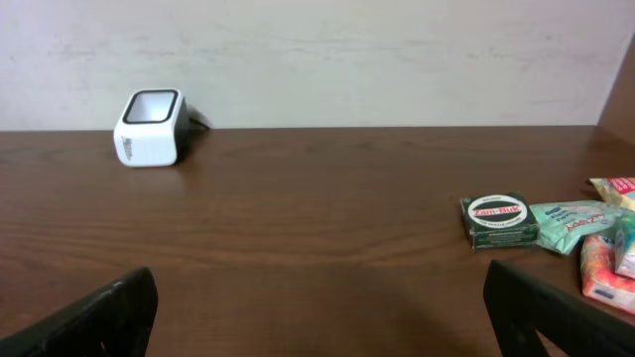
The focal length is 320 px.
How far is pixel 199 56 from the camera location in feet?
1.824

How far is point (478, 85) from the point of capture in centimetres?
58.7

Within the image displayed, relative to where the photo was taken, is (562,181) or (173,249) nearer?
(173,249)

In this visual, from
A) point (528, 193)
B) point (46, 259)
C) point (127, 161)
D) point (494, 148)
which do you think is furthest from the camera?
point (494, 148)

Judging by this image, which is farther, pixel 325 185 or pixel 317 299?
pixel 325 185

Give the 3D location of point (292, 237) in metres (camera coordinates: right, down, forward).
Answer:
(-0.025, 0.067, 0.359)

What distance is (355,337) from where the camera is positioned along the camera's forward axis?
0.257 m

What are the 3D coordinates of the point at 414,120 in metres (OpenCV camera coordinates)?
(0.192, -0.109, 0.619)

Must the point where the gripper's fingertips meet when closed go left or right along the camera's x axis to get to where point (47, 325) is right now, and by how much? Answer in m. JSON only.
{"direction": "left", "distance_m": 0.054}

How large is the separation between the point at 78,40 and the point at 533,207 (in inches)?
28.64

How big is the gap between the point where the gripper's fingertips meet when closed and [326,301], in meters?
0.207

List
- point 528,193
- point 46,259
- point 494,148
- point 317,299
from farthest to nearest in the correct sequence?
point 494,148, point 528,193, point 46,259, point 317,299

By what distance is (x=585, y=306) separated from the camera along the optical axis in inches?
2.61

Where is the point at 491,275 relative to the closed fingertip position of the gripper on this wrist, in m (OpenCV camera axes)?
(0.051, -0.006, -0.002)

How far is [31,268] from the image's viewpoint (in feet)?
1.067

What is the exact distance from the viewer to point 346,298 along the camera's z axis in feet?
0.946

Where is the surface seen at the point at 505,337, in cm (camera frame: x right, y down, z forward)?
(5.2, 4.3, 8.6)

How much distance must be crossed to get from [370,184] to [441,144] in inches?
7.42

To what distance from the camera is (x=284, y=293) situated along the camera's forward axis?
0.969 feet

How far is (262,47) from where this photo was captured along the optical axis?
55.0 centimetres

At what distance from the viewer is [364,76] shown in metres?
0.576

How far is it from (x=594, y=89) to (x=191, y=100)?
74.8cm

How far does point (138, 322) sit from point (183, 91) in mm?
573

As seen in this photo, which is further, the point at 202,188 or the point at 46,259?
the point at 202,188

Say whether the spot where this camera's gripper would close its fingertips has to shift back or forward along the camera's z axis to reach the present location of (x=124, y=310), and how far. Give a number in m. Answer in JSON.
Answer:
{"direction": "back", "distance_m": 0.017}

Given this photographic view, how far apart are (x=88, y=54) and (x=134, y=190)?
0.962 ft

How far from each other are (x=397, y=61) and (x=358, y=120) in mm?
124
